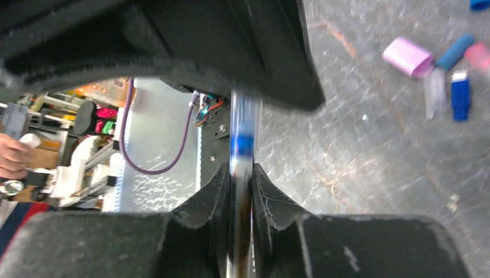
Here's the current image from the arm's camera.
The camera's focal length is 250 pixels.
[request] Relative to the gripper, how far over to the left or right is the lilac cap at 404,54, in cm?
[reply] 15.7 to the right
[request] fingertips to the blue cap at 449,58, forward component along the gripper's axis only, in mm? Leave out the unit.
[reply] 117
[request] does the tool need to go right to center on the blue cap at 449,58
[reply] yes
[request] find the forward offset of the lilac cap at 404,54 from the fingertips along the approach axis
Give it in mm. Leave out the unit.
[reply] 135
